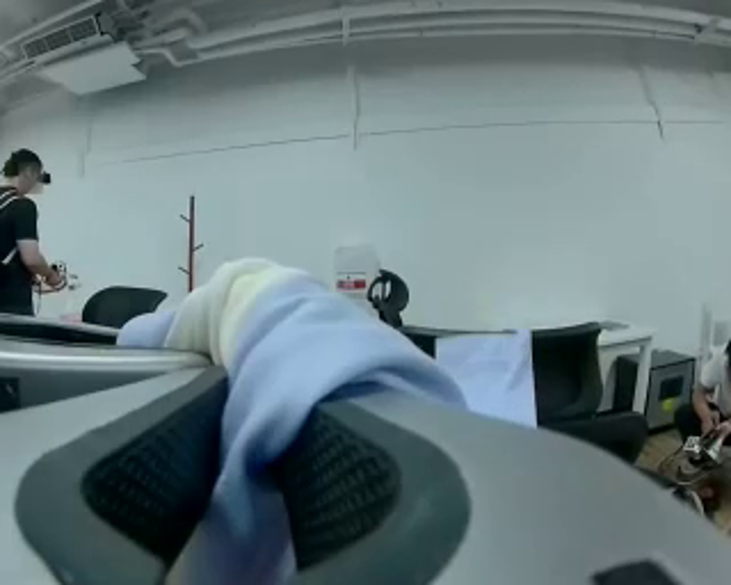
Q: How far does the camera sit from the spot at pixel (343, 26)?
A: The camera is 172.4 centimetres from the spot at pixel (343, 26).
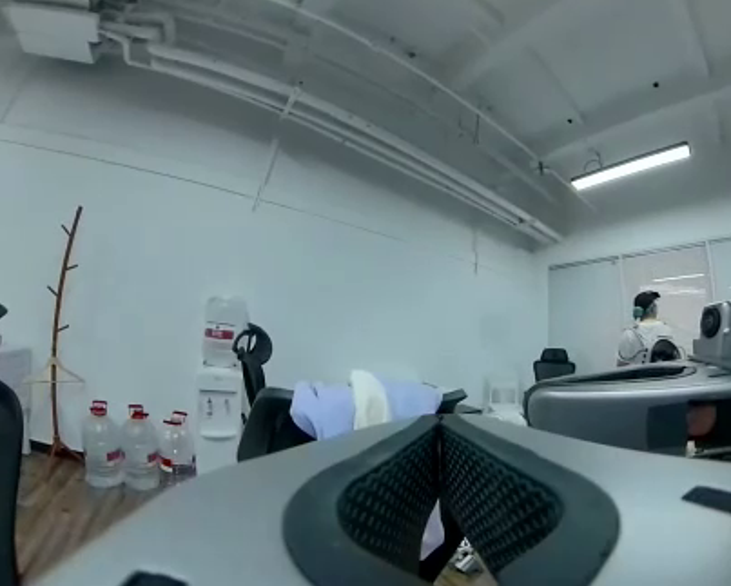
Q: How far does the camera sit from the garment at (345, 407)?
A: The camera is 25.5 centimetres from the garment at (345, 407).
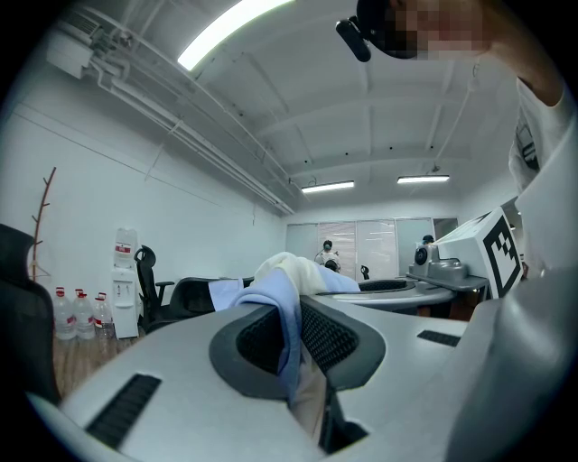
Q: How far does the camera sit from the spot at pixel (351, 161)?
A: The camera is 282.1 centimetres from the spot at pixel (351, 161).
